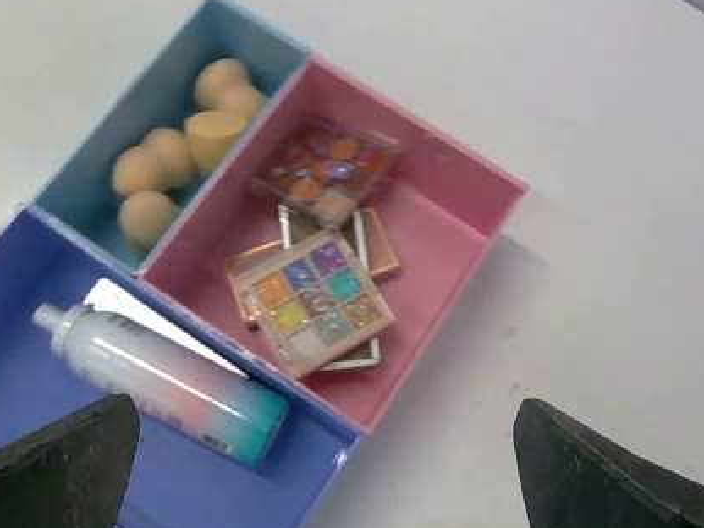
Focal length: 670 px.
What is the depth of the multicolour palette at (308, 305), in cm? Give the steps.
Actual size ≈ 7.1 cm
Edges: (264, 332), (367, 270)
Apparent size = √((367 − 264)² + (332 − 270)²) = 120 px
Depth = focal length × actual size / apparent size = 670 × 7.1 / 120 = 39.6 cm
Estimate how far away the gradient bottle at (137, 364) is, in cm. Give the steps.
Actual size ≈ 15.8 cm
Edges: (35, 311), (274, 435)
Apparent size = √((274 − 35)² + (435 − 311)²) = 269 px
Depth = focal length × actual size / apparent size = 670 × 15.8 / 269 = 39.4 cm
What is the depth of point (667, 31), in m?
0.489
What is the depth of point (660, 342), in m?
0.435
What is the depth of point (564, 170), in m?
0.459
